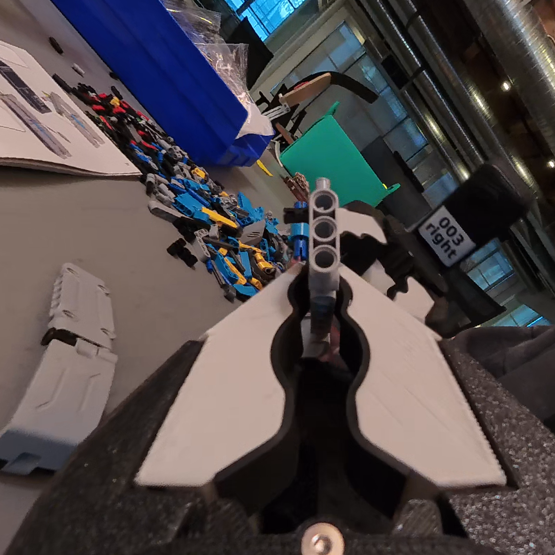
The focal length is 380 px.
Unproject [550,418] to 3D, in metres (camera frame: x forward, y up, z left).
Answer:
(0.263, -0.112, -0.216)

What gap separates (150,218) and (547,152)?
546.8cm

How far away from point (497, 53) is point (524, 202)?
403.6cm

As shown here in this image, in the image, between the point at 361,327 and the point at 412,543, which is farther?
the point at 361,327

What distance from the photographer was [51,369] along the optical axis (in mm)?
139

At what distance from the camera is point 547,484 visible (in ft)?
0.181

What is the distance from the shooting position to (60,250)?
0.228 metres

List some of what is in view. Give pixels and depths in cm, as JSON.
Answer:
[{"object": "grey hinged panel", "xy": [67, 377], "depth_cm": 14.1}, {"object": "blue bin", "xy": [140, 41], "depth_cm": 50.9}]

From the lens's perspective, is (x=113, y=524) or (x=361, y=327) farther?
(x=361, y=327)

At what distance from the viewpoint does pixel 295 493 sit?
21.2 cm

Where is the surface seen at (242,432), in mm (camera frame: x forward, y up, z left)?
(71, -30, 6)

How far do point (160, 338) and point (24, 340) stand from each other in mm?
77

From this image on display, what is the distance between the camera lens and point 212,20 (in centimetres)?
62.7

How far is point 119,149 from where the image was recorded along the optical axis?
1.229 ft

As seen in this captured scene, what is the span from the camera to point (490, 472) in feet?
0.191

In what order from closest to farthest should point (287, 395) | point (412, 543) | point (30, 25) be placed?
point (412, 543) → point (287, 395) → point (30, 25)

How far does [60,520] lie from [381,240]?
0.214m

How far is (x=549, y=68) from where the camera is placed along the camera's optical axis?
9.746 feet
